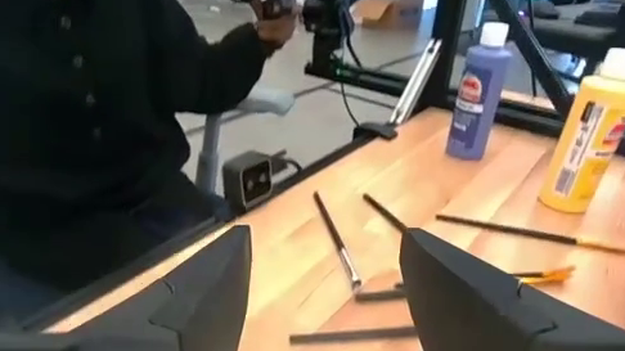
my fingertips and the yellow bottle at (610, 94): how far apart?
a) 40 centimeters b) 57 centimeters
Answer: a)
